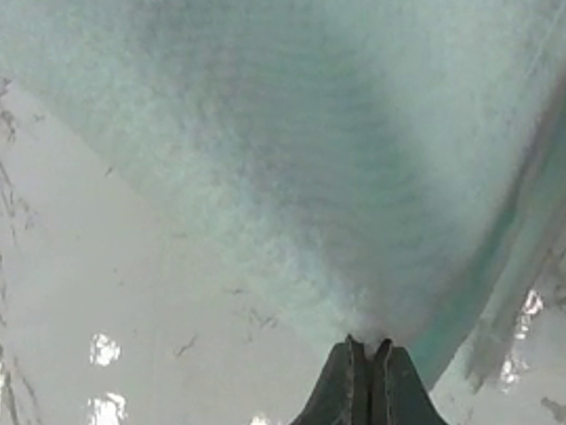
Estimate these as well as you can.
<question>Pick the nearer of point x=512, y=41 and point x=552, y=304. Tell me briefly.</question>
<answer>Point x=512, y=41 is the nearer one.</answer>
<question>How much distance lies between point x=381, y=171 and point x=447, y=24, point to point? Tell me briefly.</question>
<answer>Somewhere around 1.2 in.</answer>
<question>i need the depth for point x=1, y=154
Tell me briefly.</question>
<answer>About 12.1 in.</answer>
